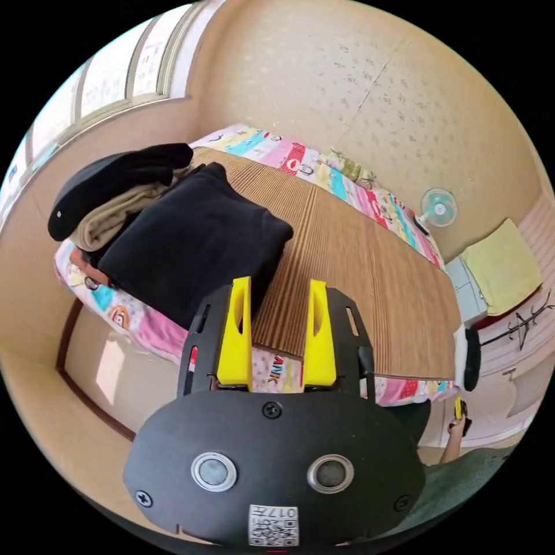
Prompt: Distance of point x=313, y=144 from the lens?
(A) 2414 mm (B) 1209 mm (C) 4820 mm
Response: B

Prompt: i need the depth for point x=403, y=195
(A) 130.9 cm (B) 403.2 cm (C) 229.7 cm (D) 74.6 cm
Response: A

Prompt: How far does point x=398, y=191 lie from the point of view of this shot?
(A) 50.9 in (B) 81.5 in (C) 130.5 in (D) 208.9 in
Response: A

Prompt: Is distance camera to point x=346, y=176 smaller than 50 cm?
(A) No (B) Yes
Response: A

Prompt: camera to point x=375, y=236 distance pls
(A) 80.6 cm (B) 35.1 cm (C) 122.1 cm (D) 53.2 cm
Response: A

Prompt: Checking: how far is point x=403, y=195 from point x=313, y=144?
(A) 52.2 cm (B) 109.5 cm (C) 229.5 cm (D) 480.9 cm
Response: B

